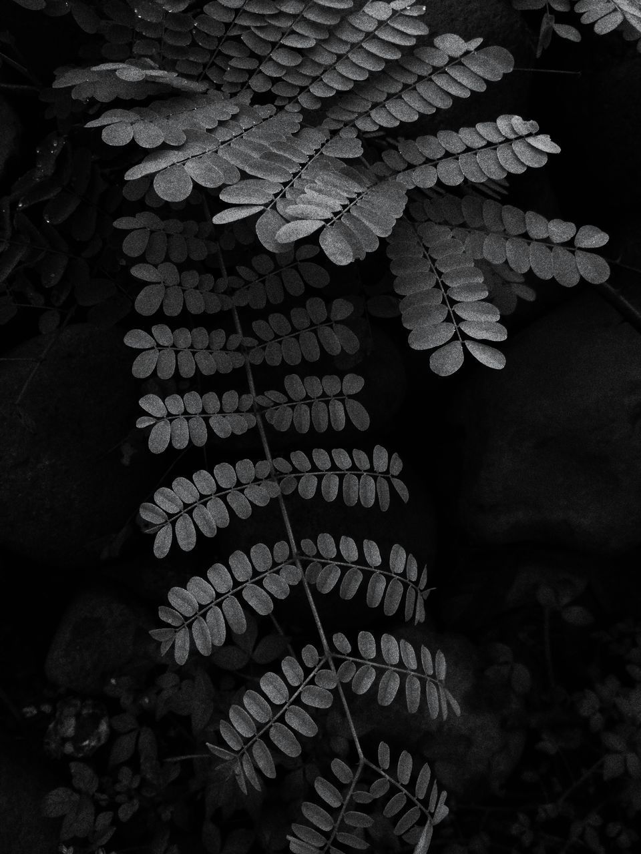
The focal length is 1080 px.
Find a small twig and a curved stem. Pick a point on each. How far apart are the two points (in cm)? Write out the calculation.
Small twig: pixel (550, 71), depth ~ 57.8 cm
Curved stem: pixel (289, 521), depth ~ 54.0 cm
Gap in the image plane ~ 27.5 cm
Depth gap = 57.8 - 54.0 = 3.8 cm
Straight-line distance = sqrt(gap in the image plane**2 + depth gap**2) = sqrt(27.5**2 + 3.8**2) = 27.8 cm
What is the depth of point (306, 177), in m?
0.457
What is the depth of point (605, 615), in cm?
70.7
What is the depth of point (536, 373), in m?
0.663
